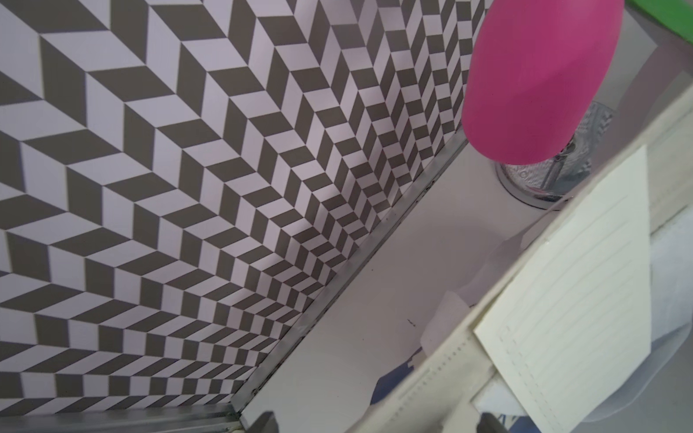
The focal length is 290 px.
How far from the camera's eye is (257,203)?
1.049 ft

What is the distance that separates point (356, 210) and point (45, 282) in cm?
31.1

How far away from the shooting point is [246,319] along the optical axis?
38.4 centimetres

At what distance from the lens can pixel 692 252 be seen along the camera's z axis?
12.0cm

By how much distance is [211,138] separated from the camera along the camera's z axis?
0.264 m

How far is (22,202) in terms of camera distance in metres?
0.210

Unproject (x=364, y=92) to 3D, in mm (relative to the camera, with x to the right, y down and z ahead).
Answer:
(22, -124, 337)

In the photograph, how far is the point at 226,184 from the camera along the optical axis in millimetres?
289

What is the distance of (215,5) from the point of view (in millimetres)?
223

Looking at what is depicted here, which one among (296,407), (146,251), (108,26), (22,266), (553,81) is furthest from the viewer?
(296,407)

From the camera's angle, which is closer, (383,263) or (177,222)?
(177,222)

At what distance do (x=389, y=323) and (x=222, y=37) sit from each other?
32.5cm

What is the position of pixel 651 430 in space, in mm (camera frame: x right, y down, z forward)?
(275, 179, 227)

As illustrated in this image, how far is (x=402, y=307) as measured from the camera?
0.377 m

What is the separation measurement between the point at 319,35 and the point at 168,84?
0.129 m

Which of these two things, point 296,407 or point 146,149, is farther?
point 296,407

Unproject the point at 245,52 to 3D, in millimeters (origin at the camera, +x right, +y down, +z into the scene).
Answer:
(-76, -117, 249)

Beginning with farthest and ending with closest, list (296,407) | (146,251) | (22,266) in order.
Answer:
(296,407), (146,251), (22,266)

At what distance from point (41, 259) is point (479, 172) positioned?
461mm

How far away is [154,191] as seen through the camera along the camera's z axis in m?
0.256

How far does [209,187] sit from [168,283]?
10.4 centimetres

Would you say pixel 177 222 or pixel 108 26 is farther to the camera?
pixel 177 222

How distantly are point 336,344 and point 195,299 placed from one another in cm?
18.5
